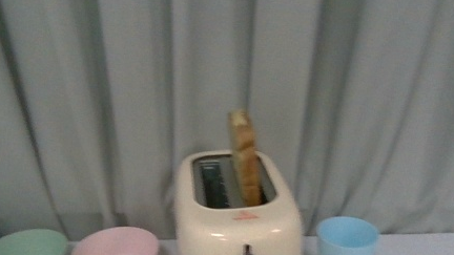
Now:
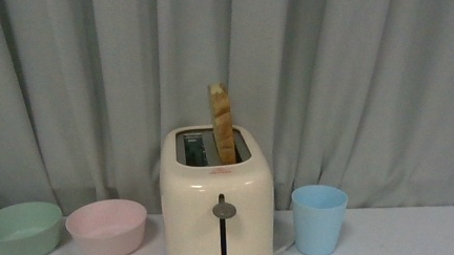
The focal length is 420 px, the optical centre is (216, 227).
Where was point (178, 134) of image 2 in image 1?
[194, 162]
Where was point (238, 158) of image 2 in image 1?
[262, 197]
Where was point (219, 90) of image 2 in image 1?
[242, 122]
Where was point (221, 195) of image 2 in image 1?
[246, 246]
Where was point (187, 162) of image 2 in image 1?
[205, 197]
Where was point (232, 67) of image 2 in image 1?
[254, 89]
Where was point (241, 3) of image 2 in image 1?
[266, 20]
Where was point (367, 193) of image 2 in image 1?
[394, 219]
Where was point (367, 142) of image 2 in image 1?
[397, 167]
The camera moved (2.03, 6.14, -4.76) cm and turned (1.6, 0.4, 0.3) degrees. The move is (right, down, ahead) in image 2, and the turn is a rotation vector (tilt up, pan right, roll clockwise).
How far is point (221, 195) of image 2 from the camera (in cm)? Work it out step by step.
In image 1: (246, 246)
Lens distortion: small
Without the rotation = (246, 246) rotated by (-1.6, -0.4, -0.3) degrees = (243, 258)
Shift in y = 258 - 195 = 63 px
Pixels from centre = 258 - 227 = 31 px
Depth = (focal length * move down - pixels from centre * move ahead) / shift = (420 * 6.14 - 31 * (-4.76)) / 63 = (2578.8 - (-147.56)) / 63 = 2726.36 / 63 = 43.3 cm
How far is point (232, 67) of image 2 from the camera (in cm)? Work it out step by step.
In image 1: (254, 89)
Lens distortion: small
Without the rotation = (254, 89) rotated by (-1.6, -0.4, -0.3) degrees = (250, 102)
Shift in y = 102 - 67 = 35 px
Pixels from centre = 102 - 227 = -125 px
Depth = (focal length * move down - pixels from centre * move ahead) / shift = (420 * 6.14 - (-125) * (-4.76)) / 35 = (2578.8 - 595) / 35 = 1983.8 / 35 = 56.7 cm
